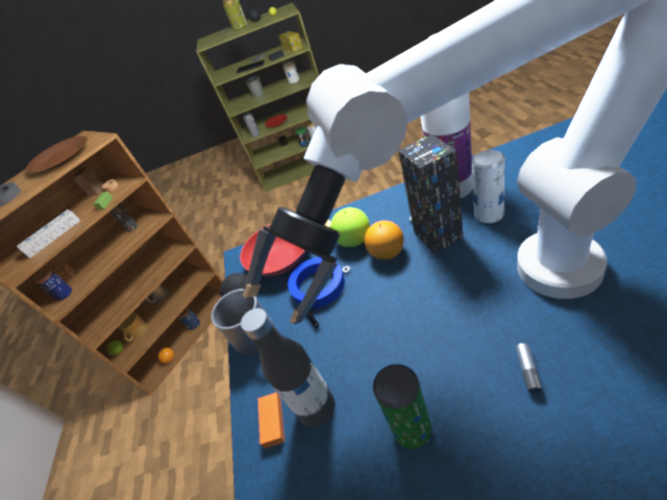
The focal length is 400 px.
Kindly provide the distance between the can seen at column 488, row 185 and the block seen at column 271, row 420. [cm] 52.3
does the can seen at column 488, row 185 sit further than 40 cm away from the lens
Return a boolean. True
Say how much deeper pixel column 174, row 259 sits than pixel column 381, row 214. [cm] 89.3
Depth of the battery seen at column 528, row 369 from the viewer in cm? 53.3
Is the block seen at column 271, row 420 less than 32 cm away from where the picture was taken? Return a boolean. False
